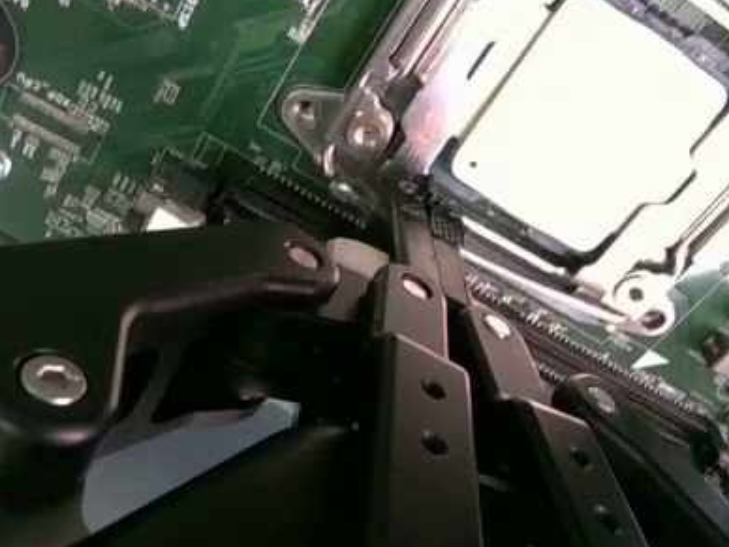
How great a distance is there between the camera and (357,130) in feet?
0.483

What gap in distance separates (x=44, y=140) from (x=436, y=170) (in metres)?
0.084

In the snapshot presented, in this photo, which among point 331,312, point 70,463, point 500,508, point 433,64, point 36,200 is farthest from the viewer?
point 36,200

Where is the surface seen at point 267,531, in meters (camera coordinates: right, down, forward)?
(-0.009, 0.025, 0.072)

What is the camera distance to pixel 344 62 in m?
0.147

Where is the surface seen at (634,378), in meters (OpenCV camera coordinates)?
(0.067, 0.026, 0.185)

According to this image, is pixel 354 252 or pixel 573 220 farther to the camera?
pixel 573 220

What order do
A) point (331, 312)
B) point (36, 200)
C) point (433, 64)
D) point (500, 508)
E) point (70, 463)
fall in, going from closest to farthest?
point (70, 463) → point (500, 508) → point (331, 312) → point (433, 64) → point (36, 200)

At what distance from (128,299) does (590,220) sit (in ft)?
0.335

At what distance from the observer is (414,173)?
0.151 m

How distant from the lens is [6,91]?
152 millimetres

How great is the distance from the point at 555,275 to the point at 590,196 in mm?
22

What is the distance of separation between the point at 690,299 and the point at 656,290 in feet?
0.044

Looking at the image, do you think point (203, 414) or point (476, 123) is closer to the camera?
point (203, 414)

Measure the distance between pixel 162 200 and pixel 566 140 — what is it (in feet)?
0.278

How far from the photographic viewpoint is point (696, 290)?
171 mm

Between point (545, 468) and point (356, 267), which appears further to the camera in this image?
point (356, 267)

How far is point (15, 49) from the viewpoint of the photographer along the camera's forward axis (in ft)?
0.483

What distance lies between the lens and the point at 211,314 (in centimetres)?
9.7

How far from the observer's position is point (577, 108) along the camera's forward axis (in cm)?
14.2

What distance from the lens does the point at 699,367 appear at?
18.3cm

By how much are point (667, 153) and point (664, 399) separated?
69mm

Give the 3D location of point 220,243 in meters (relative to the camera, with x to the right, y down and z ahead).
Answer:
(-0.020, -0.004, 0.105)
